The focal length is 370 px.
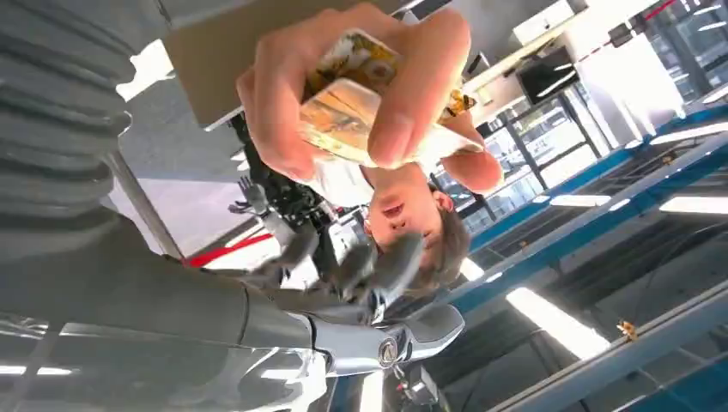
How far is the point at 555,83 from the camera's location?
2.881 meters

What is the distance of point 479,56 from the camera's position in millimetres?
2567

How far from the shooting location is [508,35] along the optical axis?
2562 millimetres

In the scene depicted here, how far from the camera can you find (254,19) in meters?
0.264

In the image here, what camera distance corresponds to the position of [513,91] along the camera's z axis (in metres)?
2.981

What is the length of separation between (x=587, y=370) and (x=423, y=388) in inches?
40.37

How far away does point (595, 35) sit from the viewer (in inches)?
102.91

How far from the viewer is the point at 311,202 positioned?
2112 millimetres

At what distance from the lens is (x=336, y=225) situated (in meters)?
2.154

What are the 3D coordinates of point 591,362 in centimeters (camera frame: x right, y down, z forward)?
(137.7, 93.4, 223.0)

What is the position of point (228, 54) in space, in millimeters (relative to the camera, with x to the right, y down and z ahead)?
(-97, -110, 262)

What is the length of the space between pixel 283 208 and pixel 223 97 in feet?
5.849

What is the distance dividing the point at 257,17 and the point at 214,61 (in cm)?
4.4

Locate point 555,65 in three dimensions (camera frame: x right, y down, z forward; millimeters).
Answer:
(1470, -1103, 2837)

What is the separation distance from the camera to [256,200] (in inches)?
77.97

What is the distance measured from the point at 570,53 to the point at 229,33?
10.349ft
